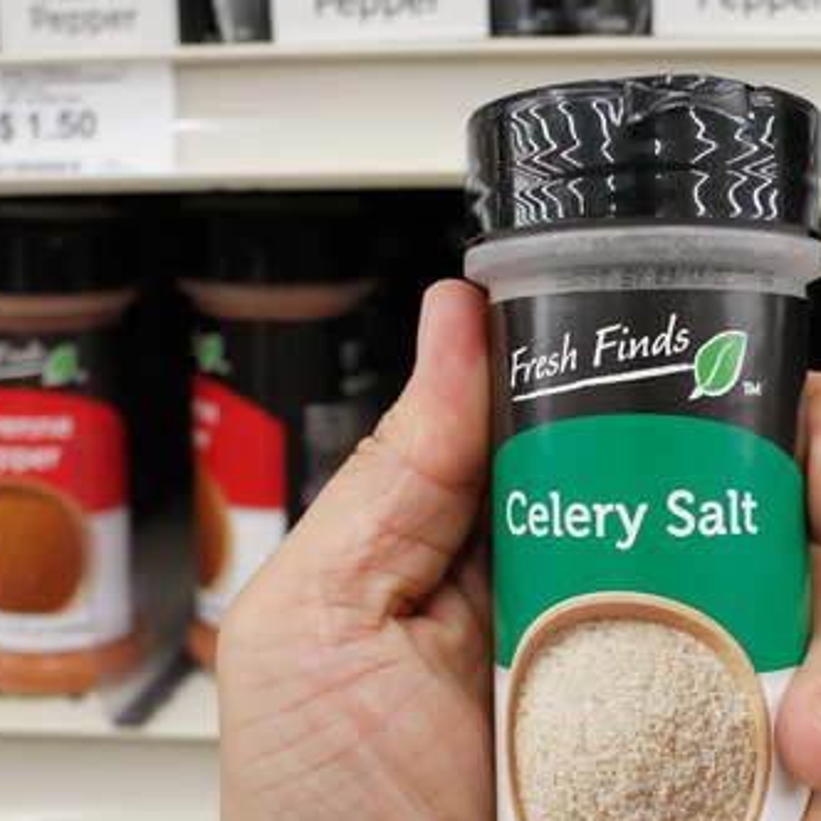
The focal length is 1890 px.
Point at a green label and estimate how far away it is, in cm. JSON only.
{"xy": [654, 525], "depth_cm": 31.2}
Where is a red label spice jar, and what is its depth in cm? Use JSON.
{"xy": [38, 446], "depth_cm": 45.9}
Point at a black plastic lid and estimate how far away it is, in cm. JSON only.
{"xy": [646, 154], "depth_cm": 30.7}
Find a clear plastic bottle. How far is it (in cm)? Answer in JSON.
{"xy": [651, 552], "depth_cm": 31.2}
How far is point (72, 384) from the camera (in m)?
0.458
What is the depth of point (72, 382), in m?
0.458
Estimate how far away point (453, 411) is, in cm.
35.3
